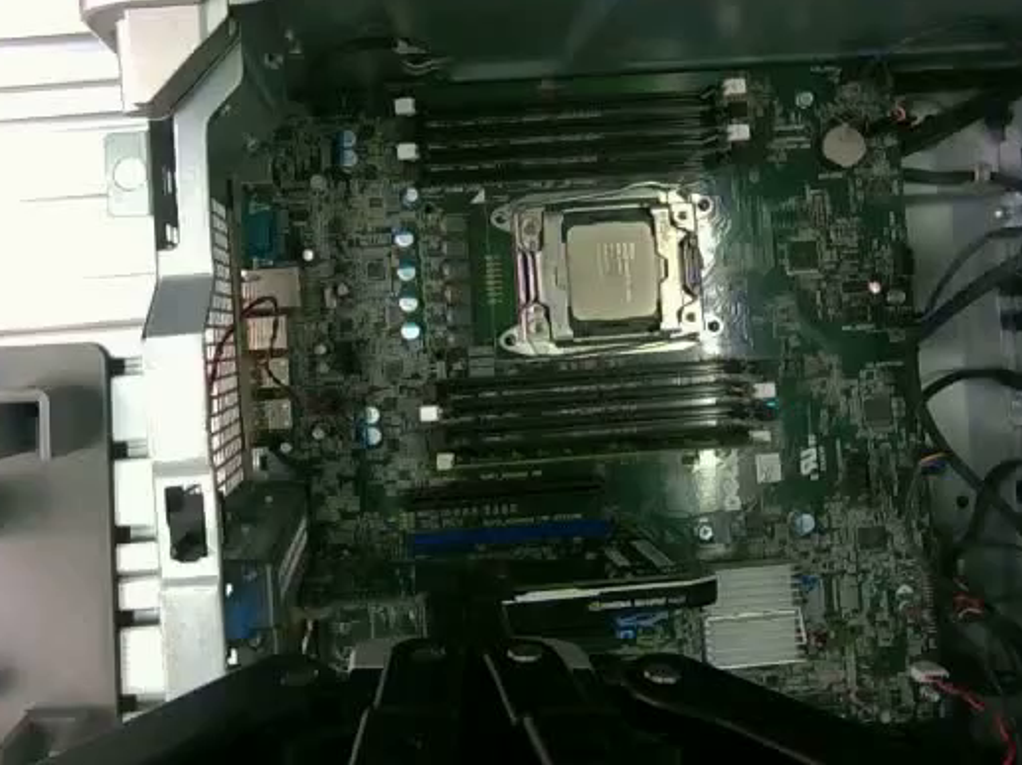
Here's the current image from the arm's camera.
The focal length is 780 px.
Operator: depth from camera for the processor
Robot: It's roughly 353 mm from the lens.
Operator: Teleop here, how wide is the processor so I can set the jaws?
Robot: 41 mm, roughly.
